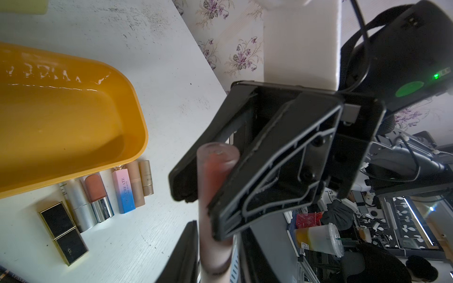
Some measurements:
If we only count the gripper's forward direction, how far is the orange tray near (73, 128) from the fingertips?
The forward distance from the fingertips along the approach axis to the orange tray is 17.7 centimetres.
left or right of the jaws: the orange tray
Relative to the end effector, the orange tray falls on the left.
